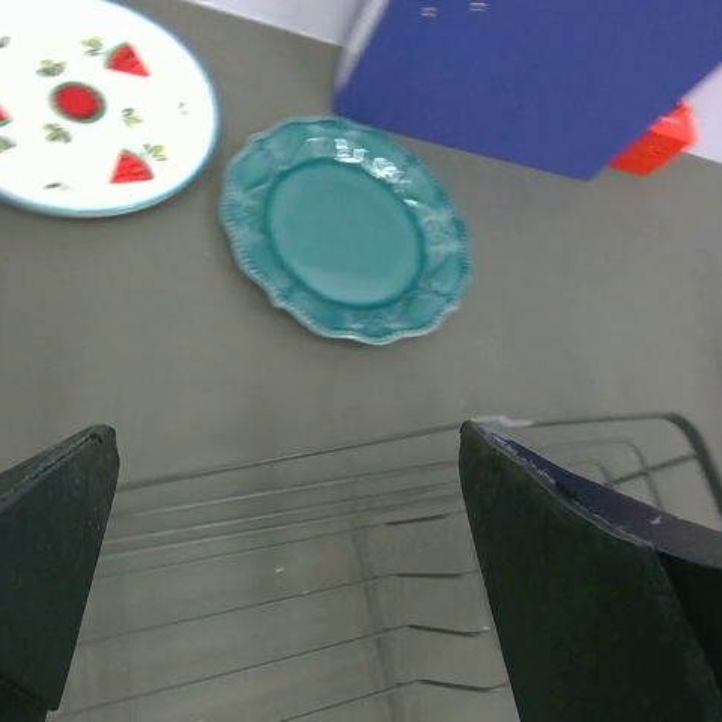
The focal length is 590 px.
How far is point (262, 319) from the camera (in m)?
0.424
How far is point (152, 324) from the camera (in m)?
0.397
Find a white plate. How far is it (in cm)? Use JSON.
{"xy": [68, 106], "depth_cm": 43.3}
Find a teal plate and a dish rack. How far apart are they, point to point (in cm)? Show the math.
Teal plate: at (342, 226), depth: about 46.8 cm
Dish rack: at (292, 587), depth: about 36.1 cm
Offset in the image plane: about 25.0 cm
Depth offset = 46.8 - 36.1 = 10.7 cm
Straight-line distance = sqrt(offset in the image plane^2 + depth offset^2) = sqrt(25.0^2 + 10.7^2) = 27.2 cm
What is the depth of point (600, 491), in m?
0.097
